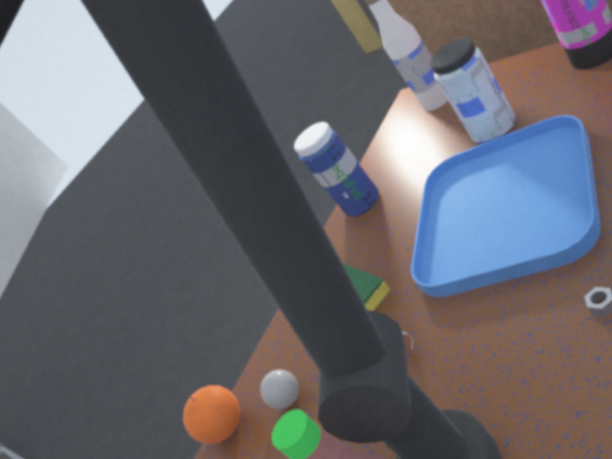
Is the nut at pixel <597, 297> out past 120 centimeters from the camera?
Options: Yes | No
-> No
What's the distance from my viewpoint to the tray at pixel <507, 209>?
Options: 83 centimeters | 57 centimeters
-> 83 centimeters
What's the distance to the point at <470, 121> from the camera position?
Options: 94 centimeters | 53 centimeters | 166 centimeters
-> 94 centimeters
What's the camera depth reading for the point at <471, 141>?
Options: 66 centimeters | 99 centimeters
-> 99 centimeters
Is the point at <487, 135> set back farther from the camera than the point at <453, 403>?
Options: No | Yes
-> Yes
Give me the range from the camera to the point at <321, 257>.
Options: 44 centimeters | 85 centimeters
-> 44 centimeters
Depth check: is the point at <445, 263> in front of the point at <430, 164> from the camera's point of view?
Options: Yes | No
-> Yes
